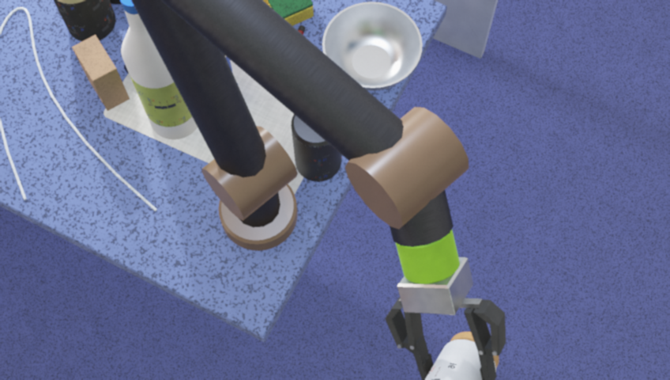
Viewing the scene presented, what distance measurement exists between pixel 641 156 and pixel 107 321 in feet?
3.838

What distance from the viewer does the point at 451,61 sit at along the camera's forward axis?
207.8 centimetres

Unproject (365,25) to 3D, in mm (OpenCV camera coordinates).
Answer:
(45, -245, 1379)

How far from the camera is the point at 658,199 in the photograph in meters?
1.943

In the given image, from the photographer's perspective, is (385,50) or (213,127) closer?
(213,127)

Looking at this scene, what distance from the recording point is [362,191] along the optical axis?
0.898 meters

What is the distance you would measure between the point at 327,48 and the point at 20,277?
3.014 ft

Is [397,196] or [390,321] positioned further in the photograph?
[390,321]

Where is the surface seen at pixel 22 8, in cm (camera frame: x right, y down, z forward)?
(-47.9, -27.8, 141.4)

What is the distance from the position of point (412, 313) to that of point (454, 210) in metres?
0.991

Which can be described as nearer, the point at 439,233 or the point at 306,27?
the point at 439,233

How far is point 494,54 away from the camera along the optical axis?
6.838ft

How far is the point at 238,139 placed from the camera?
105.7 centimetres

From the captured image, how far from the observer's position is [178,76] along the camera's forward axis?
97.3 cm

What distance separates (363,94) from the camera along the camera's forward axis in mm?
865

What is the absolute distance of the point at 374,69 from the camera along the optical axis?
1.367 metres

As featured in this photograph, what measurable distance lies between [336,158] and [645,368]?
2.977ft
